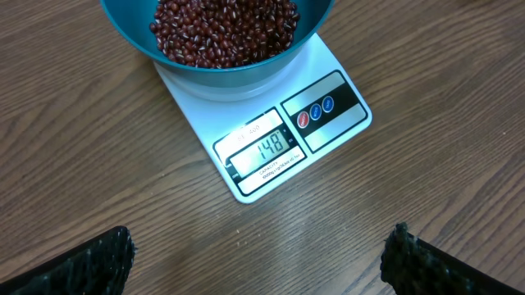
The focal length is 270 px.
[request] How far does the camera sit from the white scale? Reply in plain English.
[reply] It's roughly 246 mm from the lens.
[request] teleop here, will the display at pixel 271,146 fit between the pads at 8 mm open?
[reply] Nope.
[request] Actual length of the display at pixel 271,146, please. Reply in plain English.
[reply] close to 52 mm
